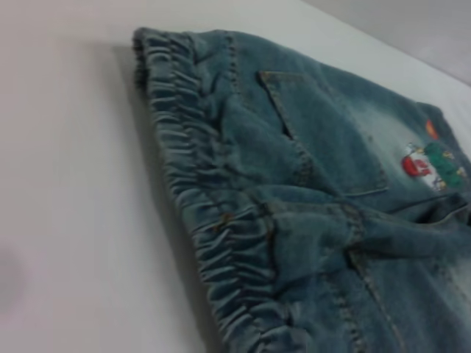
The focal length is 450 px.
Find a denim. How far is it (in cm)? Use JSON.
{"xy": [318, 183], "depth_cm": 33.8}
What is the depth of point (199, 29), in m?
0.38
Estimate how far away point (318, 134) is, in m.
0.39
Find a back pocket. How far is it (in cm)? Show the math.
Pixel: (318, 123)
Opposite edges: (284, 73), (363, 193)
Span in pixels = sqrt((363 - 284)^2 + (193 - 73)^2) = 144 px
Actual span ≈ 12.8 cm
Distance = focal length * actual span / span in pixels = 450 * 12.8 / 144 = 40.0 cm
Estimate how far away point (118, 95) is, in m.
0.28
